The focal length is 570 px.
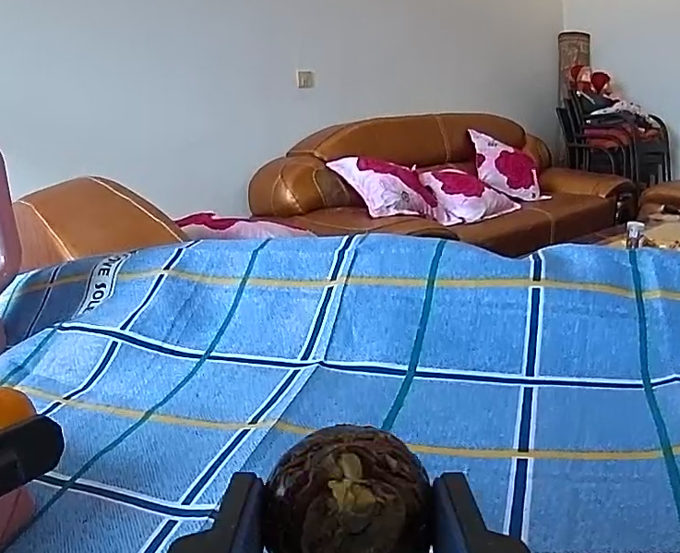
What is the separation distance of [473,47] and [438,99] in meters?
0.523

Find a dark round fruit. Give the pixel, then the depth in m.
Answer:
(349, 510), 0.099 m

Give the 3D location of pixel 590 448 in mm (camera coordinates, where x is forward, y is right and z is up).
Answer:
(265, 131, -87)

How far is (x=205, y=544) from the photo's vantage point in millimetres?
86

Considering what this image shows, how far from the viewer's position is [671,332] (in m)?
0.340

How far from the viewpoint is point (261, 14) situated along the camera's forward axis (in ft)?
8.449

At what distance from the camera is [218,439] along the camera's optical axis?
1.007 ft

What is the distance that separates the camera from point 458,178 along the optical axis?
8.731 feet

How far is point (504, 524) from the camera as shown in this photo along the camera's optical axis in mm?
223

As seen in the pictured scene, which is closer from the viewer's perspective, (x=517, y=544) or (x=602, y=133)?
(x=517, y=544)

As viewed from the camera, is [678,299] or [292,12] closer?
[678,299]

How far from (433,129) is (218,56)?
1.223m

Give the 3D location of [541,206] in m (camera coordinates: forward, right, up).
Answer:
(2.767, 1.025, 0.375)

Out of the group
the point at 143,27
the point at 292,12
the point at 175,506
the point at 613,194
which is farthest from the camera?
the point at 613,194

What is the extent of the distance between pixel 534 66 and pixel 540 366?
161.41 inches

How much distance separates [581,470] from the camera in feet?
0.816

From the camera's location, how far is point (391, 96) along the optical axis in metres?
3.130

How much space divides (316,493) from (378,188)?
7.564ft
